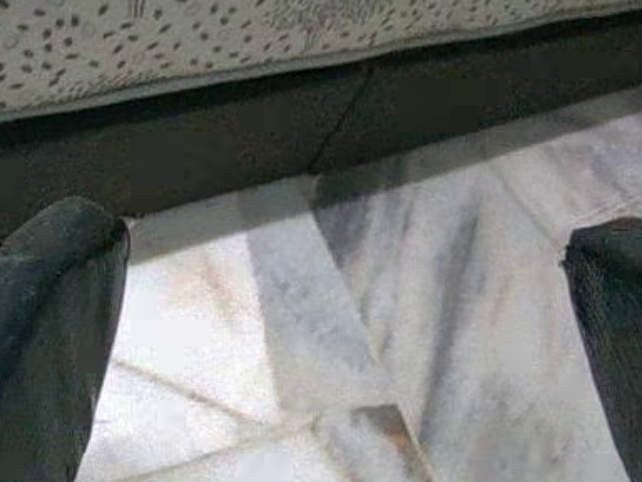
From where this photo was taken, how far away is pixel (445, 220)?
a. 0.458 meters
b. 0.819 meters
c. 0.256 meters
b
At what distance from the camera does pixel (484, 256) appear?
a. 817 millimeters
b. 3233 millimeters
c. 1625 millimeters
a
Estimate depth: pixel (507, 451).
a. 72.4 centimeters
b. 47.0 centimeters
a
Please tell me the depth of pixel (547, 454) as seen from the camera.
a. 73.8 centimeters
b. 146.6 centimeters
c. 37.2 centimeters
a
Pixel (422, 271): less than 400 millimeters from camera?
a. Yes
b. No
b
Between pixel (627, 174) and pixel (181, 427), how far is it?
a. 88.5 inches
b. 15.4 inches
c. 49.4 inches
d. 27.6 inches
d
